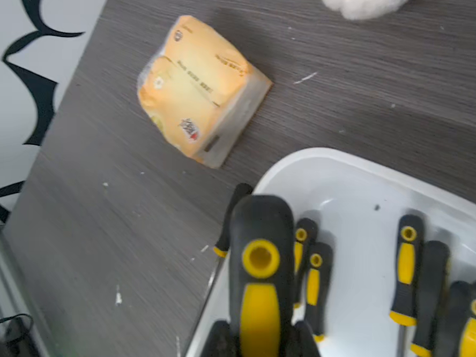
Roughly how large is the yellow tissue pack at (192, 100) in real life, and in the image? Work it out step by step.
Physical span ≈ 10.4 cm
Edges: (166, 140), (231, 44)
Apparent span = sqrt((231 - 166)^2 + (140 - 44)^2) = 116 px
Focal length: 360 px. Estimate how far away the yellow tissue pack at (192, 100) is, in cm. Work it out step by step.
Depth = focal length * physical span / apparent span = 360 * 10.4 / 116 = 32.3 cm
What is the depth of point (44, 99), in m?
0.631
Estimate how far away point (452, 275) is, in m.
0.217
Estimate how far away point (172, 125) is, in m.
0.342
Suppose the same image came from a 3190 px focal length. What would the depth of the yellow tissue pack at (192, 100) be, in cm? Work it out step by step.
Depth = focal length * physical span / apparent span = 3190 * 10.4 / 116 = 286.0 cm
